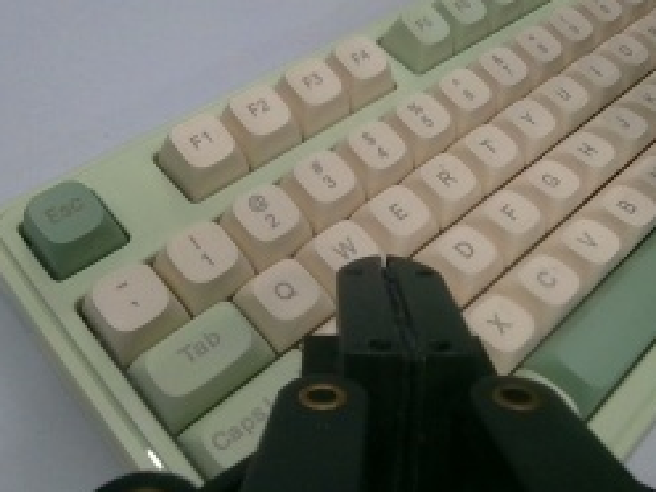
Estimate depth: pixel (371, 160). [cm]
15.3 centimeters
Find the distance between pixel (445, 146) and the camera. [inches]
6.5 inches
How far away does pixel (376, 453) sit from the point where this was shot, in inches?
2.8 inches
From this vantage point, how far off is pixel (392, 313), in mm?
78 millimeters
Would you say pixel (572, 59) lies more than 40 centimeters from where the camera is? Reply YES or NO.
NO
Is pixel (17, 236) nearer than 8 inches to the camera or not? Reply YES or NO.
YES
